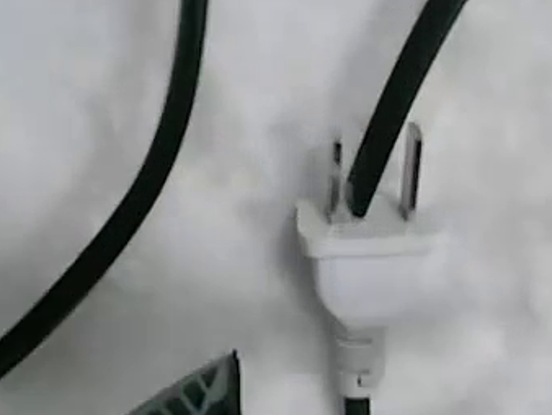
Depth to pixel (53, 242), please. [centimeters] 12.8 centimeters
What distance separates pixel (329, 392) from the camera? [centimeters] 14.4 centimeters
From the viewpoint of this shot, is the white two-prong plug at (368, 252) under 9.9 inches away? Yes
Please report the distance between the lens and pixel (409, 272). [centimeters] 12.3 centimeters
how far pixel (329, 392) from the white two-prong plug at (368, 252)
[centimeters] 3.9 centimeters
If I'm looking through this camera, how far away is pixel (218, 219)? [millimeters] 128 millimeters
